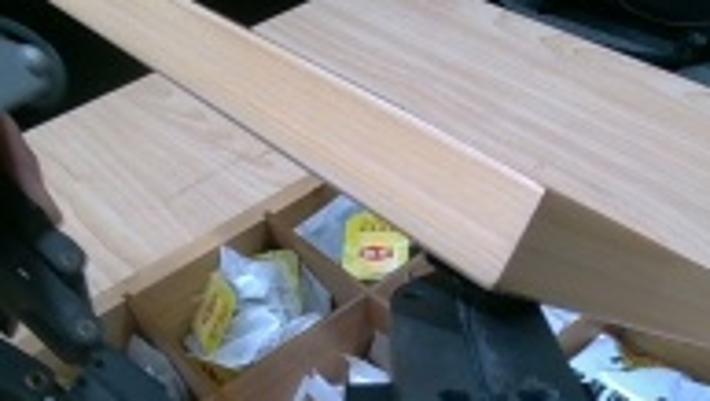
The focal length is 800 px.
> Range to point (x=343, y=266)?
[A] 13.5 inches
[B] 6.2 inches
[A] 13.5 inches
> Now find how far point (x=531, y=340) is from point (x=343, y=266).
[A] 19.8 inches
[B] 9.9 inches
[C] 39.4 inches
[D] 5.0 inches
[B] 9.9 inches
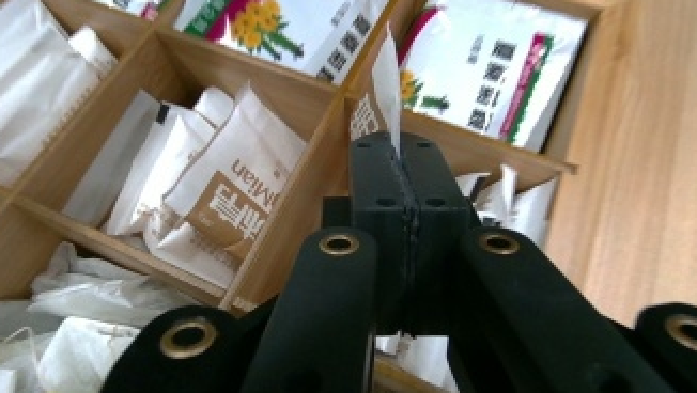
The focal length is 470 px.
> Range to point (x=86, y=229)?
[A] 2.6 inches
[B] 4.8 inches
[B] 4.8 inches
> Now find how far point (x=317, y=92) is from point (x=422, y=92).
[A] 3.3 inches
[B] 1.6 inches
[B] 1.6 inches
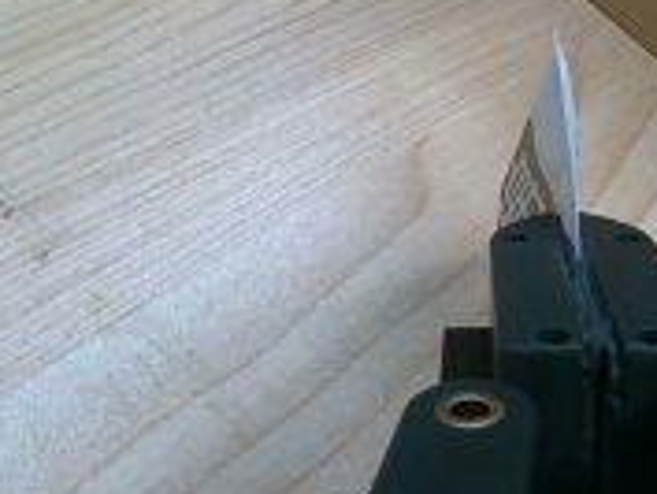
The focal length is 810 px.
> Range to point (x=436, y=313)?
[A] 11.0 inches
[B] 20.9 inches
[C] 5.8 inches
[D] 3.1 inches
[C] 5.8 inches
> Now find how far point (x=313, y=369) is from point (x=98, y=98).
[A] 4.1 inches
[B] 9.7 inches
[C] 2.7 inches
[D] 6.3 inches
[C] 2.7 inches
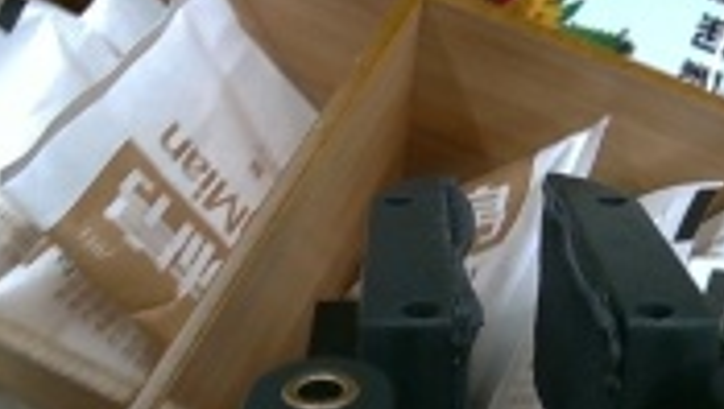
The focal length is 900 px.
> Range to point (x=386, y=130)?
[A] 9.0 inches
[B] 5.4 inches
[B] 5.4 inches
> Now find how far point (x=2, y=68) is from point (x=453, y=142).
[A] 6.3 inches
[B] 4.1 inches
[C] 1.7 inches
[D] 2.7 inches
[D] 2.7 inches
